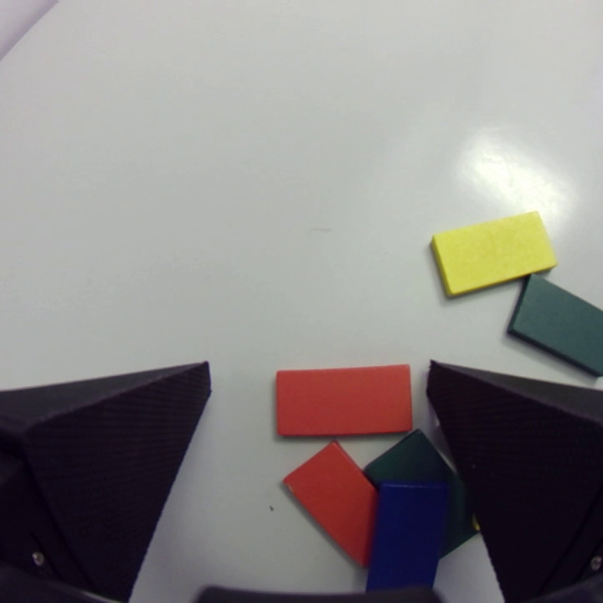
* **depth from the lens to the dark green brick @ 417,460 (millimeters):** 104
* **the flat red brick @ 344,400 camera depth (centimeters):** 11.2
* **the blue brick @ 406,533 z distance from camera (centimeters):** 9.1
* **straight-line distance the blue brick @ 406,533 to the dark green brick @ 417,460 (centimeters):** 2.4
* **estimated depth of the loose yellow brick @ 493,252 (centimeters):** 11.6
